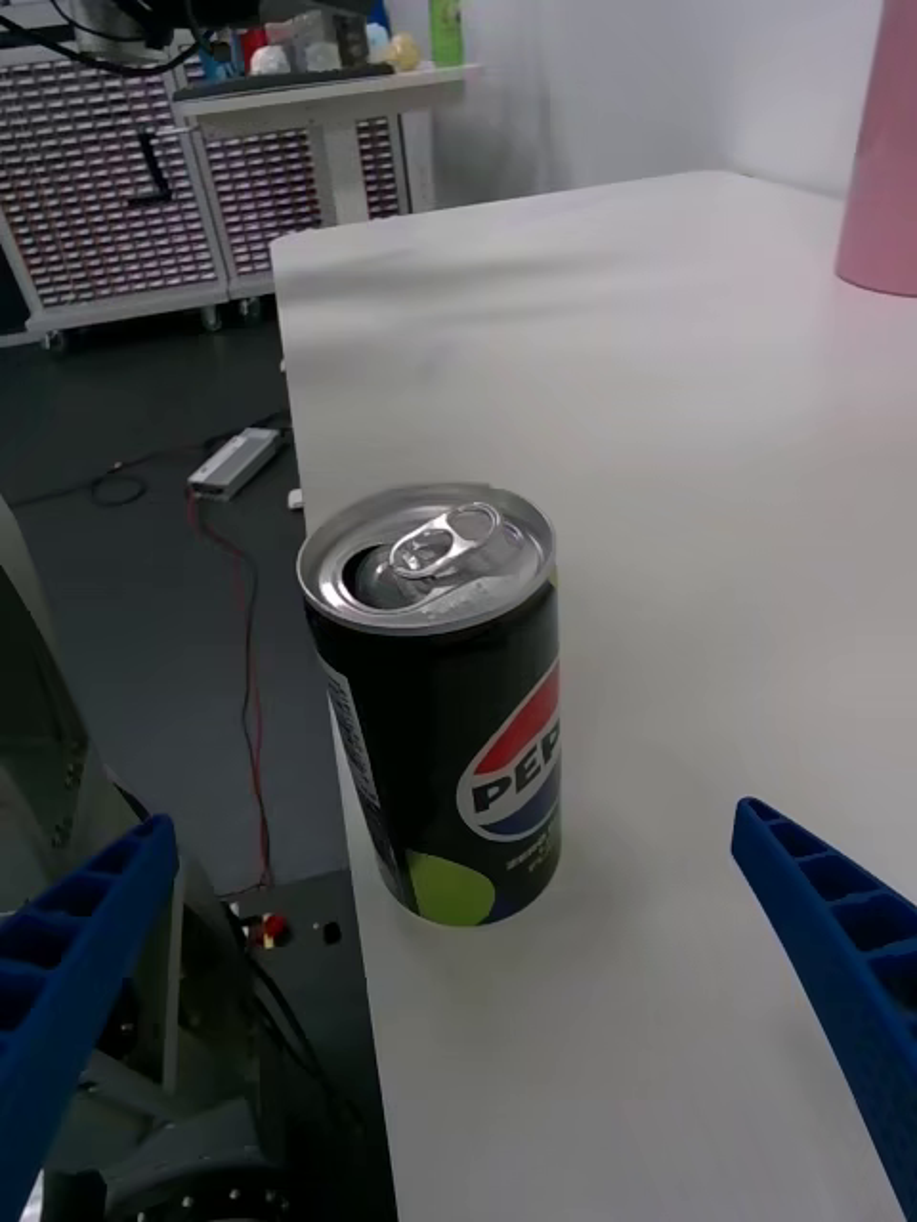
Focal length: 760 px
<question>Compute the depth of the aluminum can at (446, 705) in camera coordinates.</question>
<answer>Roughly 14.3 centimeters from the viewpoint.</answer>
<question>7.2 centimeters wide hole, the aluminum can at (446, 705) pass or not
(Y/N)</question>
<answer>Y.</answer>
